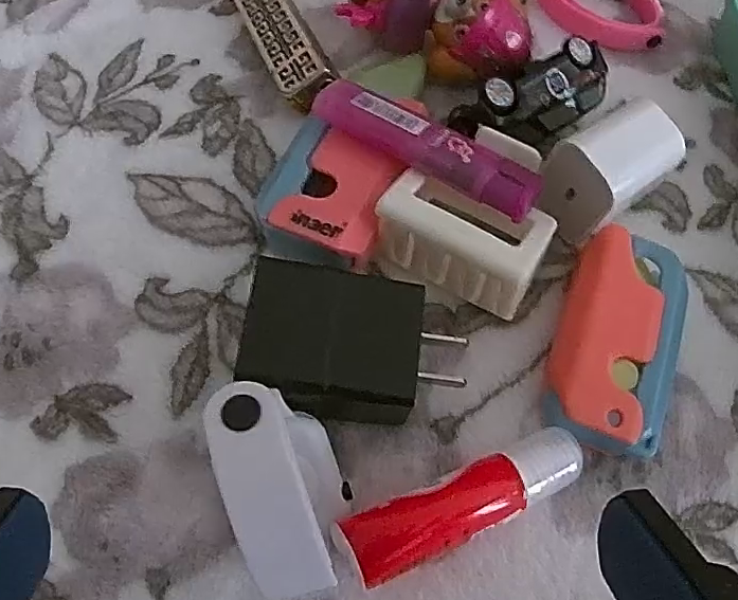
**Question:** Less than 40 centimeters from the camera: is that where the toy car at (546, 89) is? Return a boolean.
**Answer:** true

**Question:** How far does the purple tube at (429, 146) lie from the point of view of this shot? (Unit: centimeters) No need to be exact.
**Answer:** Approximately 20 centimeters.

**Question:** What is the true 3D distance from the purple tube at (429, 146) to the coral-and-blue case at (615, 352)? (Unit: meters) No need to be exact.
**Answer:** Close to 0.09 meters.

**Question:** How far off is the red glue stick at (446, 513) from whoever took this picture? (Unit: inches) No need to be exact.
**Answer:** It's roughly 7 inches from the lens.

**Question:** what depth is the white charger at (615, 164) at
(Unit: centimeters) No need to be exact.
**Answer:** It's roughly 19 centimeters from the lens.

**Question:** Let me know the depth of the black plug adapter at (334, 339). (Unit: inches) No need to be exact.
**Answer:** I'd say 7 inches.

